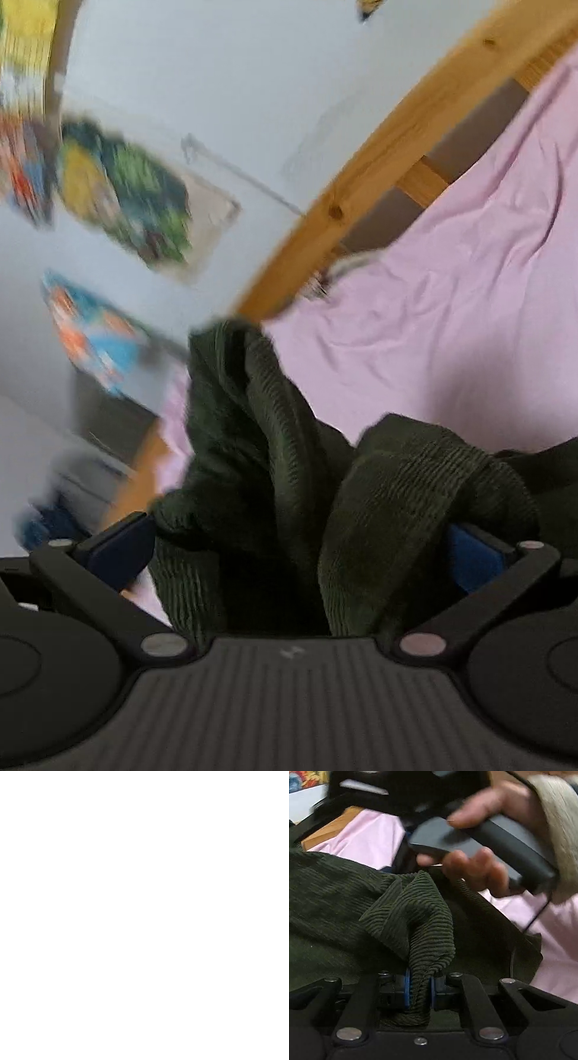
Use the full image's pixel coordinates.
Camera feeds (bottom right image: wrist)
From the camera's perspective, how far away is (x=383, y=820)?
0.58m

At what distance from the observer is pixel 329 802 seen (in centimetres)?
14.4

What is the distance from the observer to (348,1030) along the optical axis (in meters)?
0.06

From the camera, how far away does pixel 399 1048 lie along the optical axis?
56 millimetres

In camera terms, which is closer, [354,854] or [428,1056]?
[428,1056]

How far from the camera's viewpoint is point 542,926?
0.32m

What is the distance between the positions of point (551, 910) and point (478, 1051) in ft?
1.05

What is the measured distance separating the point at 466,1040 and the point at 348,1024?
0.03m

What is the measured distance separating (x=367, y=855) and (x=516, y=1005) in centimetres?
51.5

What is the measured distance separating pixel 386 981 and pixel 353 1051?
0.05 m

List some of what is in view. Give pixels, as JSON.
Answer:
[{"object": "dark green corduroy garment", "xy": [294, 915]}]

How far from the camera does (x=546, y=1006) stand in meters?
0.08

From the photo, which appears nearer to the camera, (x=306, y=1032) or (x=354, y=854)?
(x=306, y=1032)

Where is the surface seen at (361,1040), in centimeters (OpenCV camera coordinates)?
(-1.9, 3.3, 5.7)

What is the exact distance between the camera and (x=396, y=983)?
10.7 cm

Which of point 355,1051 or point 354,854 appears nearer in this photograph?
point 355,1051

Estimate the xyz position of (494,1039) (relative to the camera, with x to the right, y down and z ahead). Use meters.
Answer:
(0.017, 0.033, 0.058)

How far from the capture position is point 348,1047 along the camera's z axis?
2.13 inches
